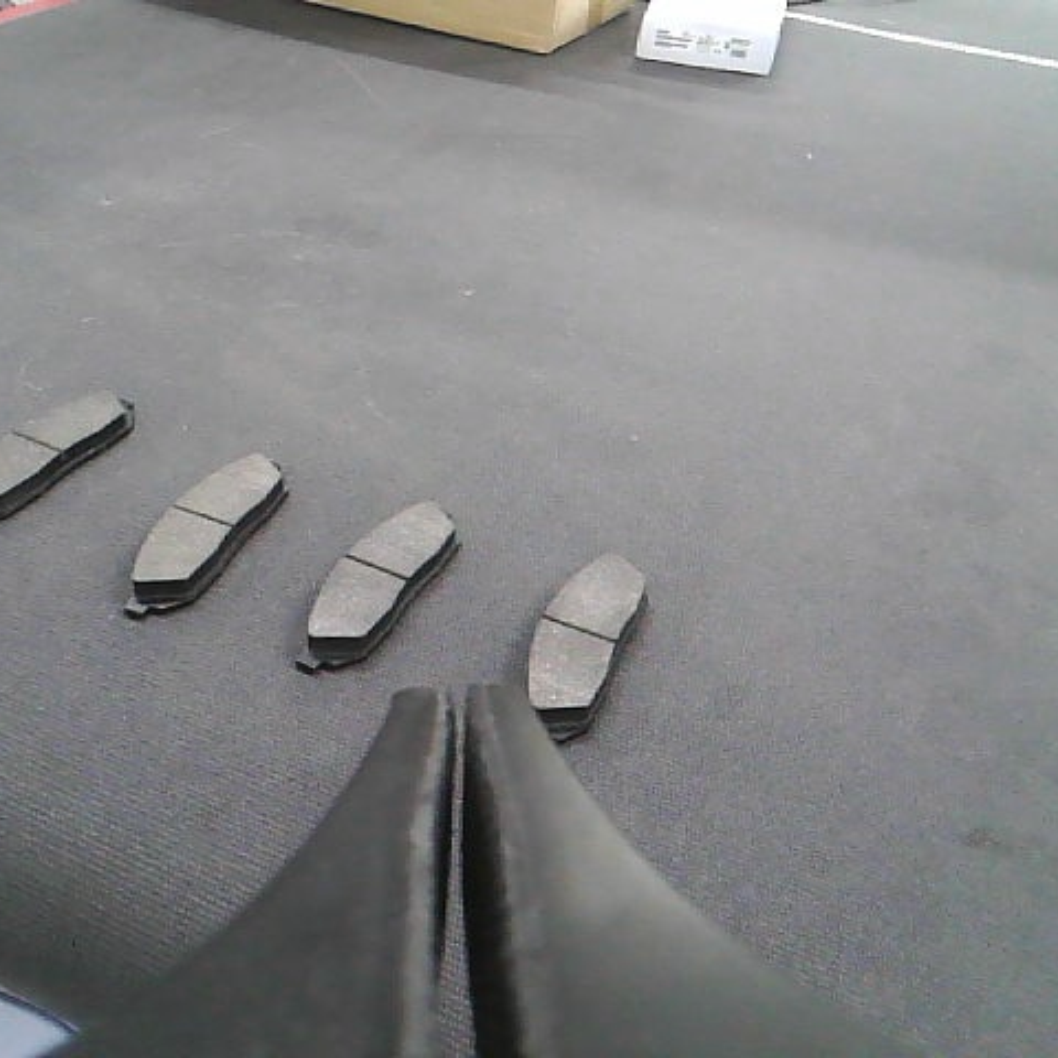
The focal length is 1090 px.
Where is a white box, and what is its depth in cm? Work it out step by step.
Location: (719, 34)
Endpoints: (640, 37), (779, 37)
Size in the image = 779 - 640 = 139 px
True size ≈ 14.1 cm
Depth = focal length · true size / size in the image = 1090 · 14.1 / 139 = 110.6 cm
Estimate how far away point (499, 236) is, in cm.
78.3
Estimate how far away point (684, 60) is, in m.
1.150
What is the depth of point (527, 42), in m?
1.155
